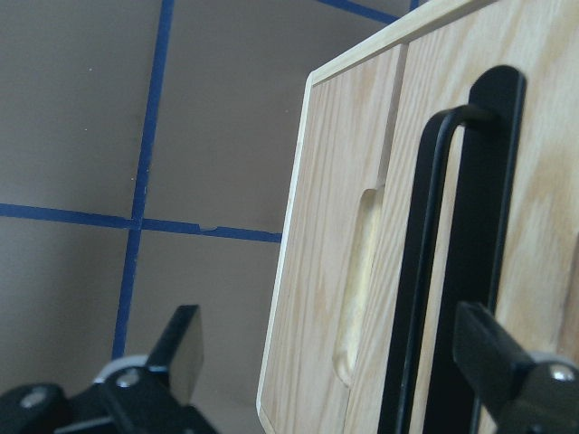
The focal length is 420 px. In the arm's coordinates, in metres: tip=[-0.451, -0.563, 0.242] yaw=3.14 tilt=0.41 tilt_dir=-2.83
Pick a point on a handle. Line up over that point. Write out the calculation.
Handle: pixel (491, 113)
Where the gripper would land: (214, 238)
Gap right in the image: about 0.076 m
Gap up in the image: about 0.078 m
Image right, in the arm's axes = (cos(yaw), sin(yaw)) = (cos(3.14), sin(3.14)) = (-1.000, 0.002)
Image up, in the arm's axes = (-sin(yaw), cos(yaw)) = (-0.002, -1.000)
Move = gap right * image right + gap up * image up = 0.076 * (-1.000, 0.002) + 0.078 * (-0.002, -1.000) = (-0.076, -0.078) m
Goal = tip + move = (-0.451, -0.563) + (-0.076, -0.078) = (-0.527, -0.641) m
Distance to move = sqrt((-0.076)^2 + (-0.078)^2) = 0.109 m
Lined up already (within 0.02 m)? 0.109 >= 0.02, so no
